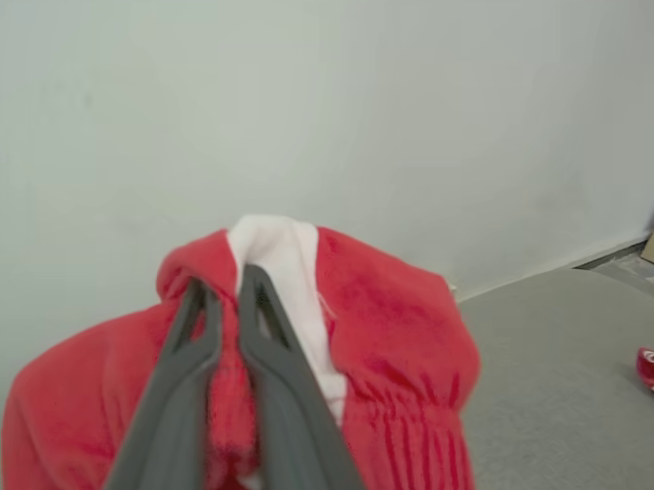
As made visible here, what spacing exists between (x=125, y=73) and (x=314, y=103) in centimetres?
23.7

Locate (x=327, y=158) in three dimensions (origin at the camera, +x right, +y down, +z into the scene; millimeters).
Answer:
(-1, -116, 647)

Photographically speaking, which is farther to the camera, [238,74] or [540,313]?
[540,313]

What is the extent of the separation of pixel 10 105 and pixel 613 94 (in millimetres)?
924

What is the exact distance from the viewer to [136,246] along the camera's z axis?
0.564 metres

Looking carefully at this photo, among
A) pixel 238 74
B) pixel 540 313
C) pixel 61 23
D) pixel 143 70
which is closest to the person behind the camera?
pixel 61 23

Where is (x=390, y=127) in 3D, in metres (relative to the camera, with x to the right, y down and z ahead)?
(0.084, -0.162, 0.675)

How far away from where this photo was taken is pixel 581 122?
882 millimetres

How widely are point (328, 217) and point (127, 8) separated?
0.392 m

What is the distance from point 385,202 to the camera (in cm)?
74.8

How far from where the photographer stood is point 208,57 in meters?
0.491

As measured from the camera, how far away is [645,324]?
2.208 feet

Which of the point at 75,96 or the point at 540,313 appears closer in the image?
the point at 75,96

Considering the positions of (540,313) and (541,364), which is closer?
(541,364)

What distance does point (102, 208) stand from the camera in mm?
513

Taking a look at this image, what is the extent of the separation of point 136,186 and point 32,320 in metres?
0.220

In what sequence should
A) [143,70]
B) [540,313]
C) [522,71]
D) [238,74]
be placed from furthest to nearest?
[522,71] → [540,313] → [238,74] → [143,70]

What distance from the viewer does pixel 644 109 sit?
0.957 meters

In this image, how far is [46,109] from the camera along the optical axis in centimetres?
42.6

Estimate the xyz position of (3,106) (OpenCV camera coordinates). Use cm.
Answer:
(-31.4, -13.6, 40.2)

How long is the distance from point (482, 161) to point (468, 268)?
0.744ft

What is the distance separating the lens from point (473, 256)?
0.939m

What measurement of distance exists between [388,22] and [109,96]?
347 millimetres
